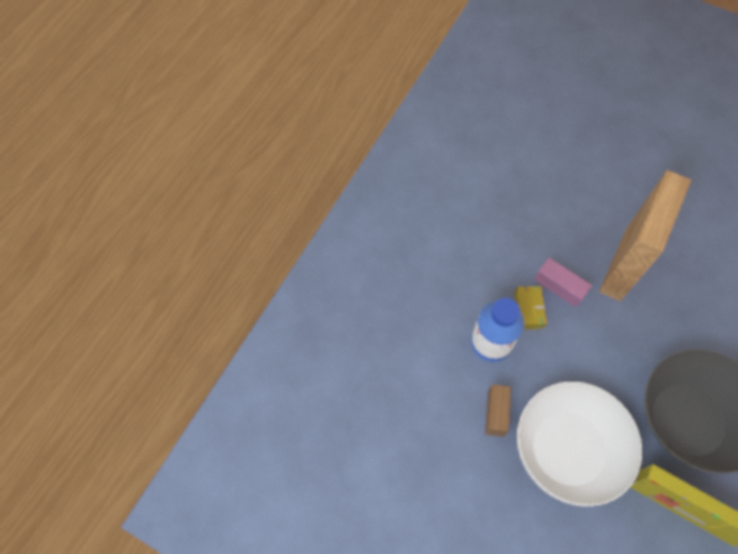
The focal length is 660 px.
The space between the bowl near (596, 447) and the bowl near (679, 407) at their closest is 0.5 inches.
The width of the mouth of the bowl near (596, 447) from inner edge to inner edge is 5.2 inches.
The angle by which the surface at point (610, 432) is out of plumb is 46 deg.
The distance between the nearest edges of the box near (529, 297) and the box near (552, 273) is 0.4 inches.
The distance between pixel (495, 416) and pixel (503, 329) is 4.0 inches.
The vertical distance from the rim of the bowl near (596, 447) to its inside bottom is 1.6 inches.
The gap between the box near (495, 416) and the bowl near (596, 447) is 0.4 inches.
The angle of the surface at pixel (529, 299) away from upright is 90 deg.
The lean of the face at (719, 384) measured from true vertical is 31 deg.
